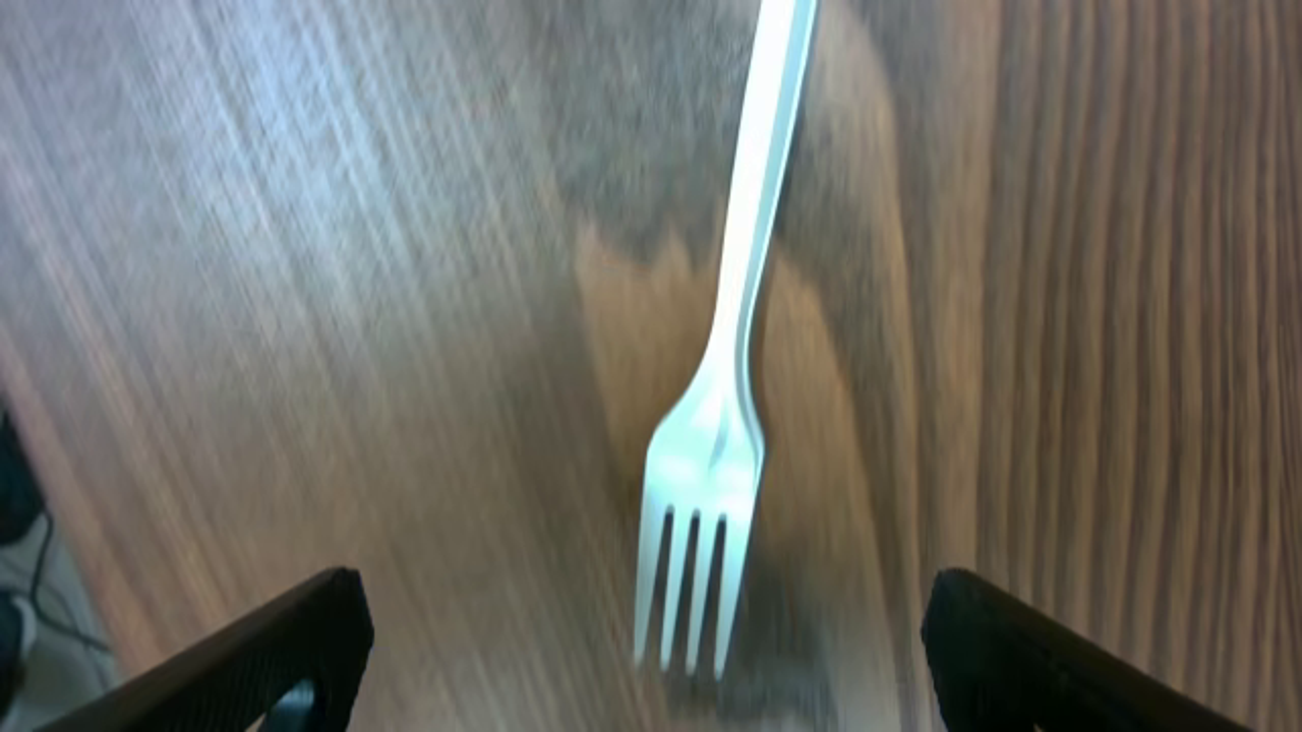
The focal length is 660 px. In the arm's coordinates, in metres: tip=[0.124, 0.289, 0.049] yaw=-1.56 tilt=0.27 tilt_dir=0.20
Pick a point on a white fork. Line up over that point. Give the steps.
White fork: at (737, 367)
Where the gripper would land: (663, 461)
Gap right in the image ≈ 0.016 m
Gap up in the image ≈ 0.024 m
Image right, in the arm's axes = (cos(yaw), sin(yaw)) = (cos(-1.56), sin(-1.56)) = (0.011, -1.000)
Image up, in the arm's axes = (-sin(yaw), cos(yaw)) = (1.000, 0.011)
Move = gap right * image right + gap up * image up = 0.016 * (0.011, -1.000) + 0.024 * (1.000, 0.011) = (0.024, -0.016) m
Target = tip + move = (0.124, 0.289) + (0.024, -0.016) = (0.148, 0.273) m
Distance to move = sqrt(0.024^2 + (-0.016)^2) = 0.029 m
Already lined up (within 0.02 m)? 0.029 >= 0.02, so no
